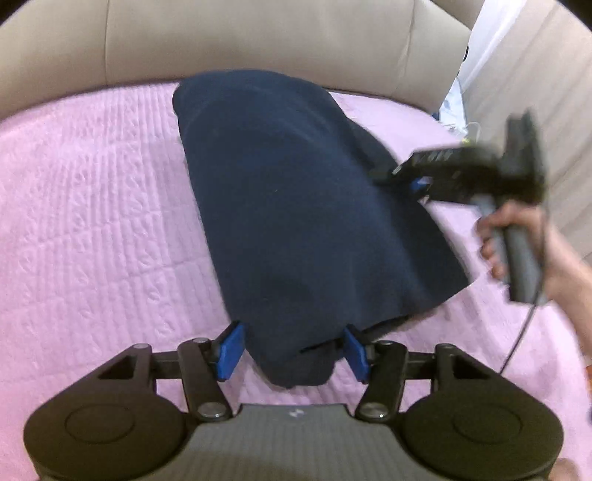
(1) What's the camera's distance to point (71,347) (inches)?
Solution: 6.1 inches
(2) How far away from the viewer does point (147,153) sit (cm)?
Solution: 28.1 centimetres
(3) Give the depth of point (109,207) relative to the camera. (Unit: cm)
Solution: 22.9 centimetres
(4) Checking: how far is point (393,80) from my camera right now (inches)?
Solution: 22.3 inches
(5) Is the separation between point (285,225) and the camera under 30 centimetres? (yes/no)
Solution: yes
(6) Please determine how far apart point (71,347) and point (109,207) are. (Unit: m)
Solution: 0.145 metres
